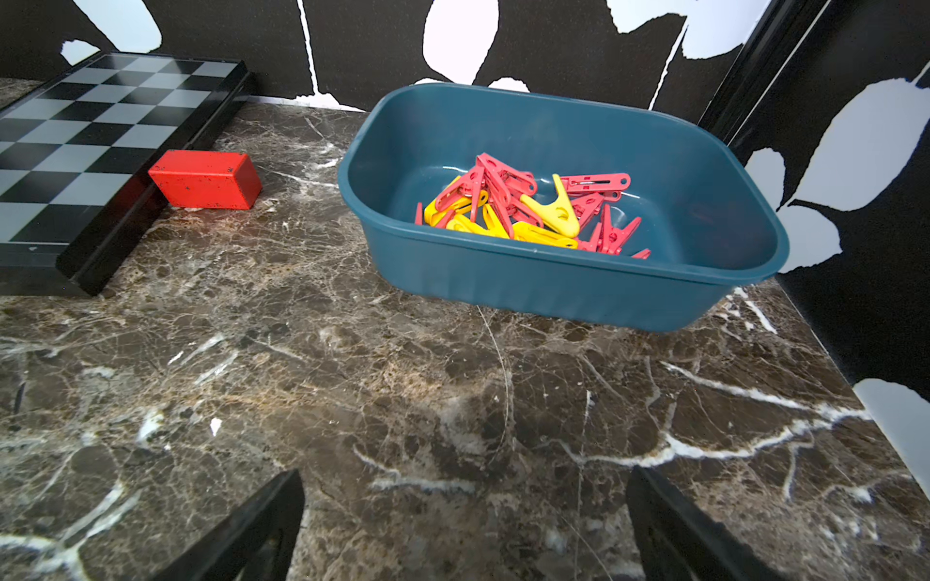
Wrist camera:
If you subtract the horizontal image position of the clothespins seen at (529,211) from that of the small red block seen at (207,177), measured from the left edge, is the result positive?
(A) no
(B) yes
(A)
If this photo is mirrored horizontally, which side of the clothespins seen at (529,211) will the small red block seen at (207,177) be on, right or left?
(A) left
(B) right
(B)
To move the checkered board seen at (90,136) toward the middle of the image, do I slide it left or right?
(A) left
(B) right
(B)
